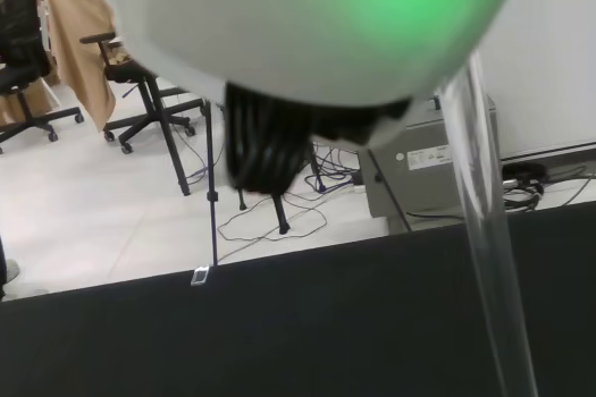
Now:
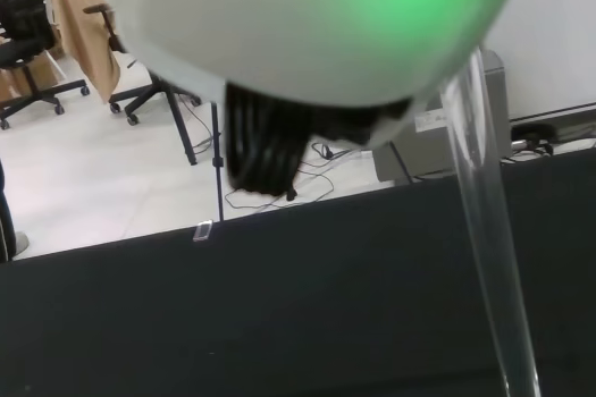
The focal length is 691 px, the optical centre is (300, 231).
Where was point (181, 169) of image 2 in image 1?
[173, 199]
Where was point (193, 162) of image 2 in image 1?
[186, 193]
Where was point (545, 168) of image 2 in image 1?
[540, 220]
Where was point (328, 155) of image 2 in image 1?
[321, 189]
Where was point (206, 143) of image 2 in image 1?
[199, 174]
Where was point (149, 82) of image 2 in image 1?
[143, 111]
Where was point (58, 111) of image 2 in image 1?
[51, 138]
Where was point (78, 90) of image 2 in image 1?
[73, 117]
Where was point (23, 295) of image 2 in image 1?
[18, 337]
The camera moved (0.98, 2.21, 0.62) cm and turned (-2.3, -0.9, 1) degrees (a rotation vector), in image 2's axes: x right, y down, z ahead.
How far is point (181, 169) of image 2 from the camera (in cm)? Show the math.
Same point in image 1: (173, 199)
Lens distortion: small
Without the rotation = (173, 199) rotated by (2.3, 0.9, -1) degrees = (183, 173)
Parallax in y = 173 − 169 = 4 px, too small to triangulate
Depth ≈ 327.4 cm
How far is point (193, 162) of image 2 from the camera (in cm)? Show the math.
Same point in image 1: (186, 193)
Lens distortion: small
Without the rotation = (186, 193) rotated by (2.3, 0.9, -1) degrees = (196, 167)
Parallax in y = 167 − 162 = 5 px, too small to triangulate
Depth ≈ 327.1 cm
